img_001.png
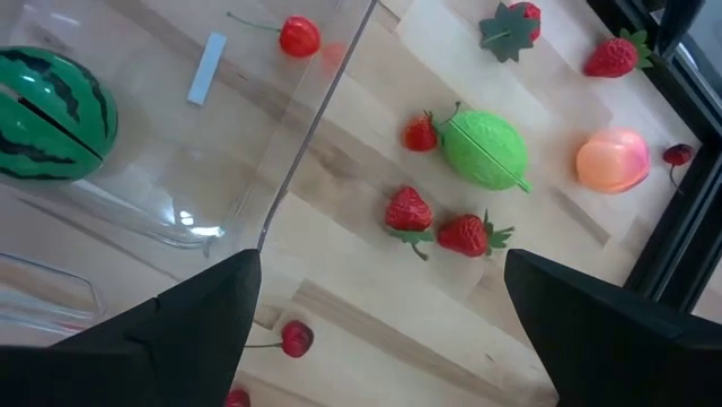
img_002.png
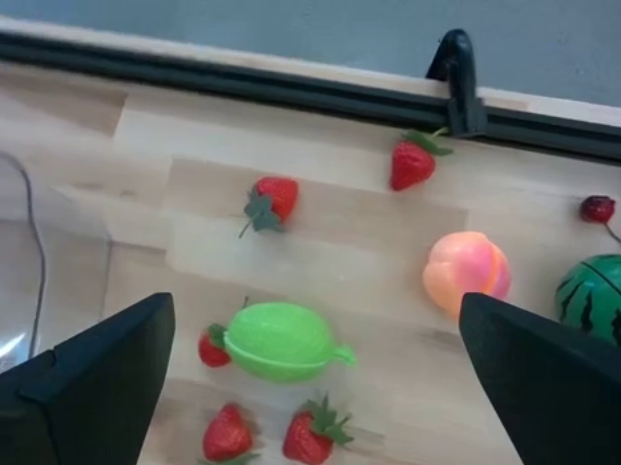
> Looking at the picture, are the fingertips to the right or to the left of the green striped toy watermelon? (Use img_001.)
right
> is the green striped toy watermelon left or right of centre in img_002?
right
